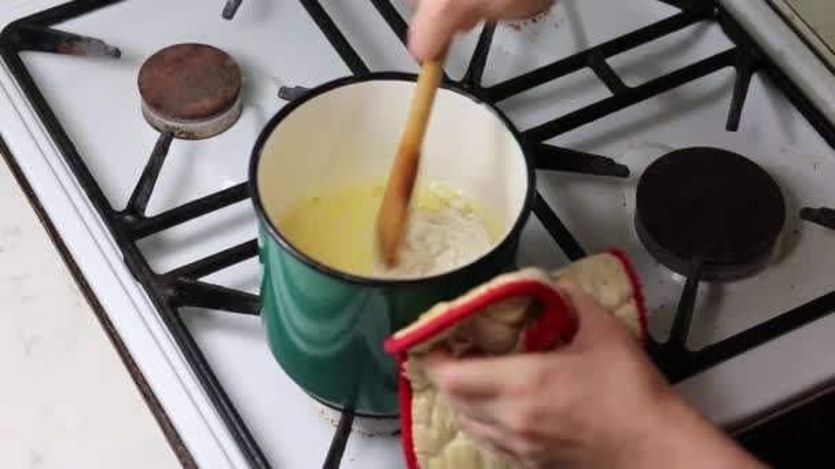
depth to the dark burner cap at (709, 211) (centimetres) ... 105.0
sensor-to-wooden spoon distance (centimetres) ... 90.2
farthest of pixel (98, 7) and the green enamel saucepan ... pixel (98, 7)
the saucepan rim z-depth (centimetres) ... 85.5
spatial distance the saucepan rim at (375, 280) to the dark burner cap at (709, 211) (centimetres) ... 28.8
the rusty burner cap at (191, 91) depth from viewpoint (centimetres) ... 109.1
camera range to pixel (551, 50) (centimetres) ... 118.4
